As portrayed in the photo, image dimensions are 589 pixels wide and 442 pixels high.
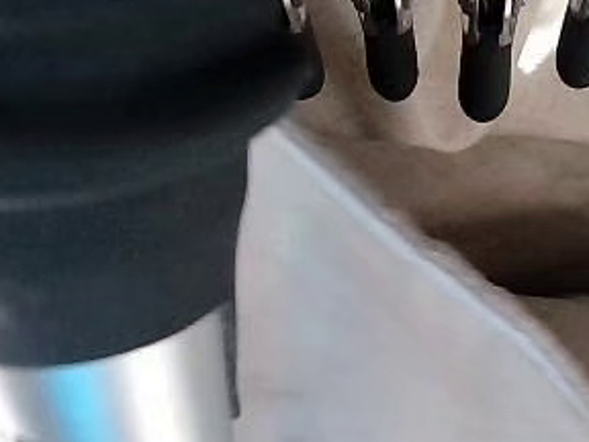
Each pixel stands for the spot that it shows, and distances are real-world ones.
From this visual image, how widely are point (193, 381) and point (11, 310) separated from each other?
0.092ft

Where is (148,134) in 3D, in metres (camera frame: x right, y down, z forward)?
(-0.016, -0.010, 0.079)

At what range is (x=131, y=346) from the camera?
9.7 cm

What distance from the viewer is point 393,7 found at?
179 mm

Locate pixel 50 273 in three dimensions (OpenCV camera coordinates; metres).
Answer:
(-0.030, 0.007, 0.089)

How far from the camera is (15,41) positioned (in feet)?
0.230

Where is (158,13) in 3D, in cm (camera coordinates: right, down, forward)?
(-1.3, -2.1, 7.2)

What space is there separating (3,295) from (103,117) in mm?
30

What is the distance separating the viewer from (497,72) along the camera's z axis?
7.35 inches

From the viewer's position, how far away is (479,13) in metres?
0.171

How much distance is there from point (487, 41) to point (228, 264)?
0.116 m

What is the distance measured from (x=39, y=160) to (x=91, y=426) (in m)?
0.046

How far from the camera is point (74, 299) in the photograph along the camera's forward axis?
0.091m

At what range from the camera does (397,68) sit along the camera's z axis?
200 millimetres

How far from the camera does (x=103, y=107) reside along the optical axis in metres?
0.076

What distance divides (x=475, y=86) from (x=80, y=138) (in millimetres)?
143

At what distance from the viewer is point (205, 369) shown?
0.105m
